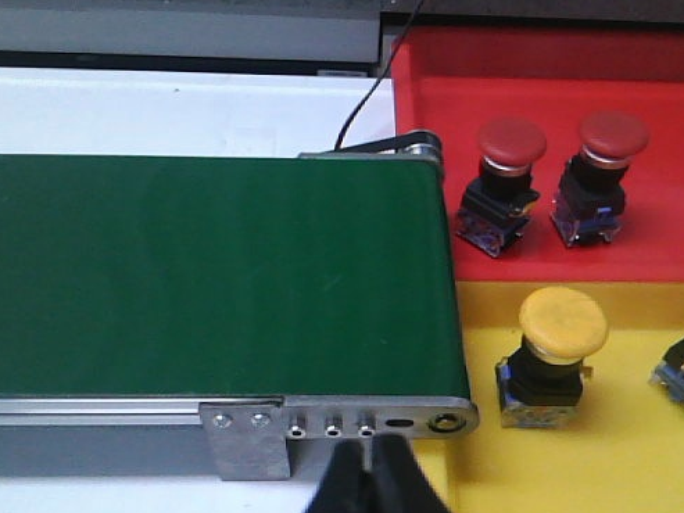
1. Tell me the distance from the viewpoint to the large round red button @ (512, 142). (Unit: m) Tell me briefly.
Close to 0.367 m.
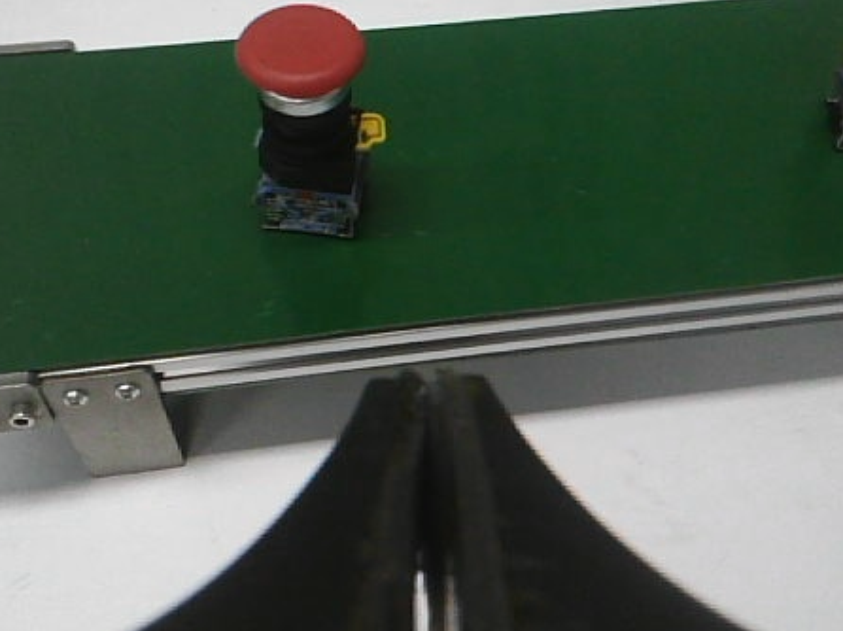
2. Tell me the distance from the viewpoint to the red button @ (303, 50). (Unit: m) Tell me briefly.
Close to 0.281 m.
